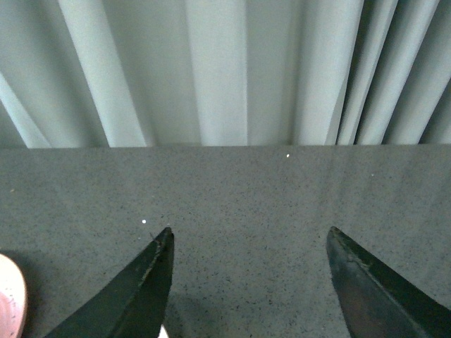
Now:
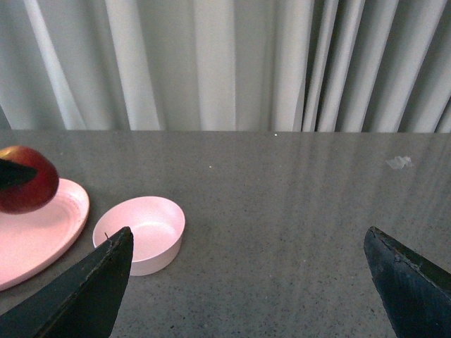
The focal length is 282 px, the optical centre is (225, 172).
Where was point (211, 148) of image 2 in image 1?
[215, 179]
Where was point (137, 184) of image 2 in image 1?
[109, 251]
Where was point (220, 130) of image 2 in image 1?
[226, 147]
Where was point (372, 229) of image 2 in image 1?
on the gripper
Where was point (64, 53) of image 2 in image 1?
[0, 51]
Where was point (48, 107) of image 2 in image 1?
[0, 121]
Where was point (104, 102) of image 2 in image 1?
[71, 114]
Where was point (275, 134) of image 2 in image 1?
[301, 149]
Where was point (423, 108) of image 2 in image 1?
out of view
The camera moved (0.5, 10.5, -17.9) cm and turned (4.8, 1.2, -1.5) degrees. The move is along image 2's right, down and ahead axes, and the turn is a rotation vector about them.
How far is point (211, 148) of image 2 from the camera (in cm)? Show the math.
Match in image 1: (215, 179)
Lens distortion: small
With the camera's turn undone = (215, 179) rotated by (-4.8, -1.2, 1.5) degrees = (209, 202)
Parallax in y = 202 - 148 = 54 px
Pixels from centre = 202 - 172 = 30 px
Depth = (focal length * move down - pixels from centre * move ahead) / parallax = (282 * 10.5 - 30 * (-17.9)) / 54 = (2961 - (-537)) / 54 = 3498 / 54 = 64.8 cm
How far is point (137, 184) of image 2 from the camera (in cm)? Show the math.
Match in image 1: (109, 251)
Lens distortion: small
With the camera's turn undone = (109, 251) rotated by (-4.8, -1.2, 1.5) degrees = (96, 275)
Parallax in y = 275 - 184 = 91 px
Pixels from centre = 275 - 172 = 103 px
Depth = (focal length * move down - pixels from centre * move ahead) / parallax = (282 * 10.5 - 103 * (-17.9)) / 91 = (2961 - (-1843.7)) / 91 = 4804.7 / 91 = 52.8 cm
